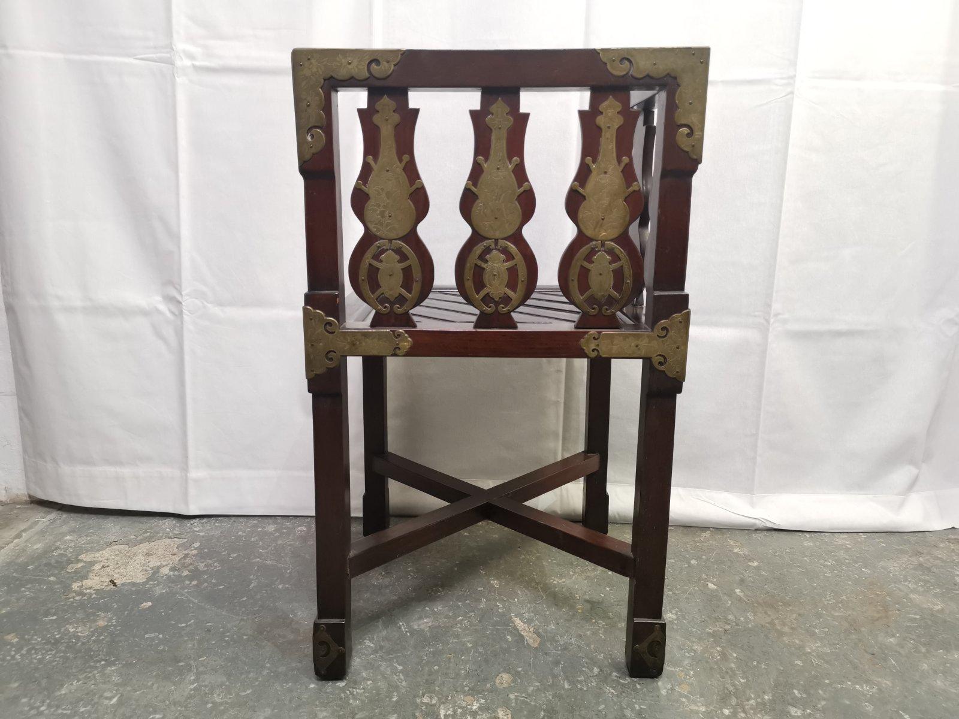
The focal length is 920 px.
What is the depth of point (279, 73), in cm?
158.5
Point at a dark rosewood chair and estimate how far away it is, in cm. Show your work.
Location: (498, 297)
Edge pixels: (340, 676), (522, 53)
Size in pixels = sqrt((522 - 340)^2 + (676 - 53)^2) = 649 px
True size: about 81.4 cm
Depth = focal length * true size / size in pixels = 920 * 81.4 / 649 = 115.4 cm
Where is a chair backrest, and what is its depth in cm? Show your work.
Location: (506, 180)
Edge pixels: (304, 180), (690, 177)
Size in pixels = sqrt((690 - 304)^2 + (180 - 177)^2) = 386 px
True size: about 47.4 cm
Depth = focal length * true size / size in pixels = 920 * 47.4 / 386 = 113.0 cm
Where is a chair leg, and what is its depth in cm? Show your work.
Location: (650, 533)
Edge pixels: (644, 674), (647, 360)
Size in pixels = sqrt((647 - 644)^2 + (674 - 360)^2) = 314 px
True size: about 41.2 cm
Depth = focal length * true size / size in pixels = 920 * 41.2 / 314 = 120.7 cm
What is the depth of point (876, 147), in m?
1.605
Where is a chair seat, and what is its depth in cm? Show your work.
Location: (520, 340)
Edge pixels: (344, 323), (652, 338)
Size in pixels = sqrt((652 - 344)^2 + (338 - 323)^2) = 308 px
True size: about 38.8 cm
Depth = focal length * true size / size in pixels = 920 * 38.8 / 308 = 115.9 cm
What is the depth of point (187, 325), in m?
1.662
